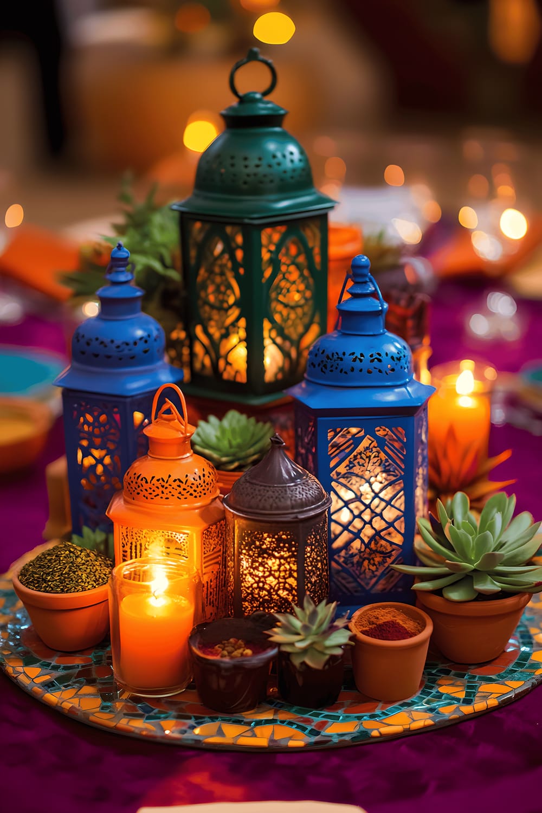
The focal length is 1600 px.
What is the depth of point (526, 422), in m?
1.855
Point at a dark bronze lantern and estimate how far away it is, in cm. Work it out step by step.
Location: (275, 536)
Edge pixels: (272, 611), (280, 438)
Apparent span = √((280 - 272)² + (611 - 438)²) = 173 px
Physical span ≈ 13.7 cm
Distance = focal length · physical span / apparent span = 1600 · 13.7 / 173 = 126.7 cm
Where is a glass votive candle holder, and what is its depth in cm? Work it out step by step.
Location: (153, 624)
Edge pixels: (149, 696), (156, 557)
Apparent span = √((156 - 149)² + (696 - 557)²) = 139 px
Physical span ≈ 11.0 cm
Distance = focal length · physical span / apparent span = 1600 · 11.0 / 139 = 126.6 cm
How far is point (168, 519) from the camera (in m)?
1.291
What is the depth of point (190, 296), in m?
1.496
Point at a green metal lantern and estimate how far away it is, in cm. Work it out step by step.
Location: (253, 253)
Edge pixels: (249, 401), (256, 48)
Apparent span = √((256 - 249)² + (401 - 48)²) = 353 px
Physical span ≈ 32.2 cm
Distance = focal length · physical span / apparent span = 1600 · 32.2 / 353 = 145.9 cm
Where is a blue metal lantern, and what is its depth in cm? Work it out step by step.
Location: (366, 445)
Edge pixels: (356, 257), (373, 601)
Apparent span = √((373 - 356)² + (601 - 257)²) = 344 px
Physical span ≈ 28.7 cm
Distance = focal length · physical span / apparent span = 1600 · 28.7 / 344 = 133.5 cm
